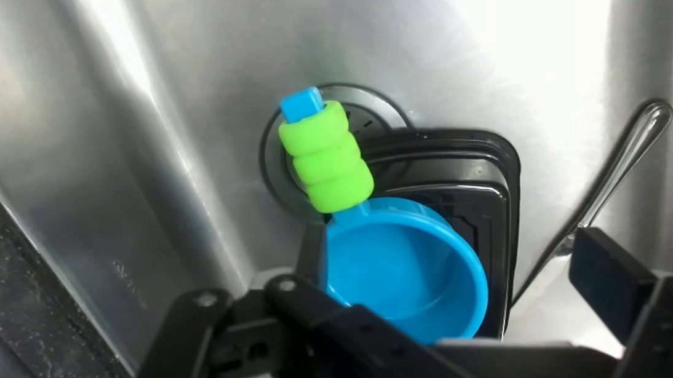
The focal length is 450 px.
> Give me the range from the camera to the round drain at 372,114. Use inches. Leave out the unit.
12.5
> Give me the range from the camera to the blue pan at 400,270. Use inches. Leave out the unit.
11.8
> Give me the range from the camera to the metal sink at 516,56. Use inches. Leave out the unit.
11.8
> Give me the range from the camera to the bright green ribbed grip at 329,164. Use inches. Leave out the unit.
8.9
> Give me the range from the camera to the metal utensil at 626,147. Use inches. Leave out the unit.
12.9
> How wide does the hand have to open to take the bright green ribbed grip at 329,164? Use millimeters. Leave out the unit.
34
